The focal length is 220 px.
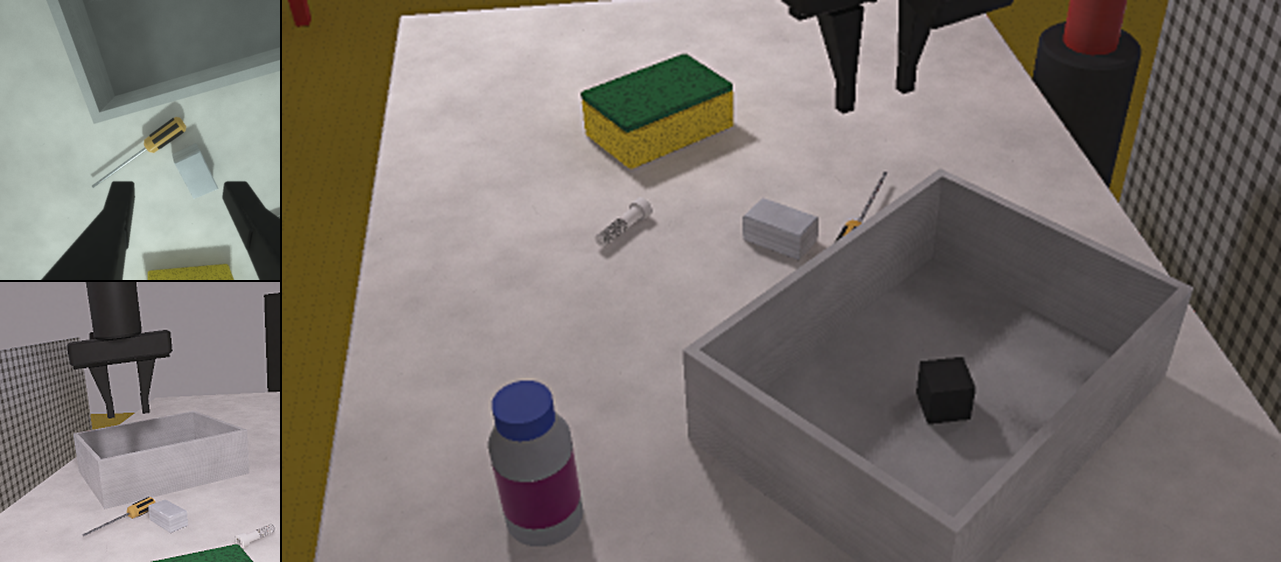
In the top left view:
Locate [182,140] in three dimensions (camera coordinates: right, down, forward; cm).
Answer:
(4.4, 0.1, 22.9)

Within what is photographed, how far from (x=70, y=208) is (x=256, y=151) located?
0.707ft

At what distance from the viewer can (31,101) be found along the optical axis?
223 mm

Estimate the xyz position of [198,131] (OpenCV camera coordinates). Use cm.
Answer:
(5.9, -0.8, 22.5)

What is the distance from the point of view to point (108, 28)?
19.4 centimetres

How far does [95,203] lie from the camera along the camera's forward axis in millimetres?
260

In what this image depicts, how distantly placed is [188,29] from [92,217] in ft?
0.731

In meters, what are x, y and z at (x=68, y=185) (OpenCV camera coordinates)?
(-0.079, 0.051, 0.253)

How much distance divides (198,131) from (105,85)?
102 mm

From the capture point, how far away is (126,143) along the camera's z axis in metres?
0.233

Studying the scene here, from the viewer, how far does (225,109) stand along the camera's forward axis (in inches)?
8.52

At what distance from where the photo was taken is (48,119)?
0.228 meters

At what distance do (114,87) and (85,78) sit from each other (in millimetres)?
71

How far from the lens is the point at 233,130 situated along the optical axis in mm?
223

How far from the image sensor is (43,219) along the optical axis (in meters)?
0.270

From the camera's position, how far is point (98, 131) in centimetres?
23.0
